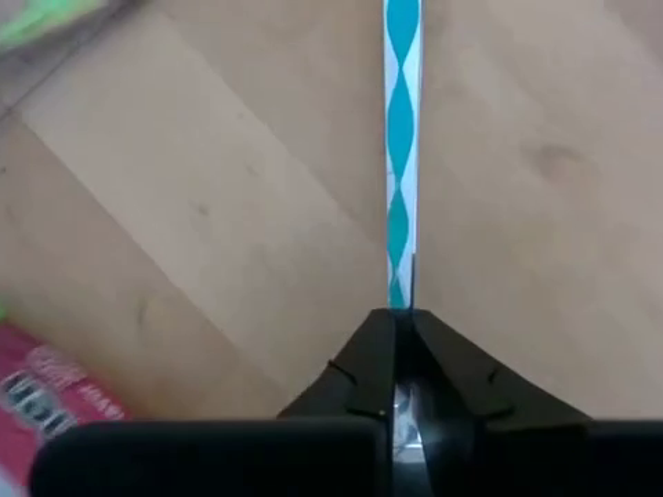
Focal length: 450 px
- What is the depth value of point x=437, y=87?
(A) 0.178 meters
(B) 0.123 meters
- B
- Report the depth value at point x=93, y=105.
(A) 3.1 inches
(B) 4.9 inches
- B
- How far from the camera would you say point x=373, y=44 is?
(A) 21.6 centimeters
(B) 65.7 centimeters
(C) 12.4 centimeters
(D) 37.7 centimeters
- C
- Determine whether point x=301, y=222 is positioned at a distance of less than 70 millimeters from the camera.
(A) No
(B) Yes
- A
